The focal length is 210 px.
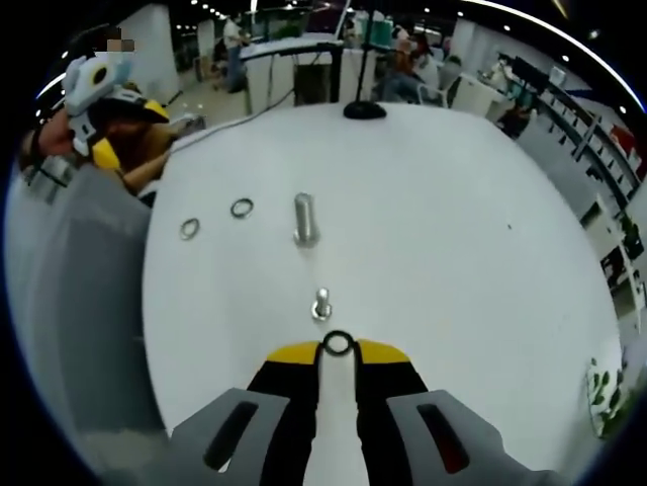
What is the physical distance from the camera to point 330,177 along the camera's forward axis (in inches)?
12.44

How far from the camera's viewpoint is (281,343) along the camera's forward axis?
190mm

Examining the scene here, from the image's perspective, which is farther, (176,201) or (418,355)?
(176,201)

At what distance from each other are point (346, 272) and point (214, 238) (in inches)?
6.75

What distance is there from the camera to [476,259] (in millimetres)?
254

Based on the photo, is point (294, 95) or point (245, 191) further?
point (294, 95)

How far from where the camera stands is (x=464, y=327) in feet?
0.67

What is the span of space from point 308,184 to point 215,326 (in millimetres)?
226

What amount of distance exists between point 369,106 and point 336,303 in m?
0.46

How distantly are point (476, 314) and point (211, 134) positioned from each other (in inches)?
23.66

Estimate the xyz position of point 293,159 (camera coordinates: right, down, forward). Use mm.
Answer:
(-63, -148, 338)

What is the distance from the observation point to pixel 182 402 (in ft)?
0.46

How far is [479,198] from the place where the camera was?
0.33 metres

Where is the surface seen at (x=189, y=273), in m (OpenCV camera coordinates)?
(-0.172, 0.032, 0.220)

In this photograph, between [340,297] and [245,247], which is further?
[245,247]

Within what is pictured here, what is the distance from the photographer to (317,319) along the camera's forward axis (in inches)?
8.09

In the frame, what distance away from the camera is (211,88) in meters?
2.89

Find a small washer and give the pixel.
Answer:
(326, 343)
